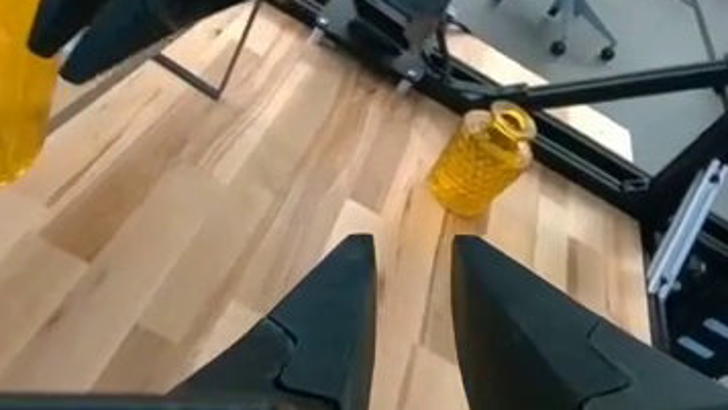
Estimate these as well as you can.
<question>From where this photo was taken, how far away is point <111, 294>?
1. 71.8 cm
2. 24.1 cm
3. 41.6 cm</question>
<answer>3</answer>
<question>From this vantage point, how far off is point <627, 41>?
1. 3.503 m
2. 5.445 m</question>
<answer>1</answer>
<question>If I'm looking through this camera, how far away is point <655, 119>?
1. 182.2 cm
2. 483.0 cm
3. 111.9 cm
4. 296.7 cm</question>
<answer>4</answer>
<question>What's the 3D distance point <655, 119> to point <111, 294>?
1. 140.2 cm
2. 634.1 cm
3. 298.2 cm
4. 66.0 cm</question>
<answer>3</answer>
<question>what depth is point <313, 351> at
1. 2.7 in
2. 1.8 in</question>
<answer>1</answer>
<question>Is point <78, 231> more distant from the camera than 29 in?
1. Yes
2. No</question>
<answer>2</answer>
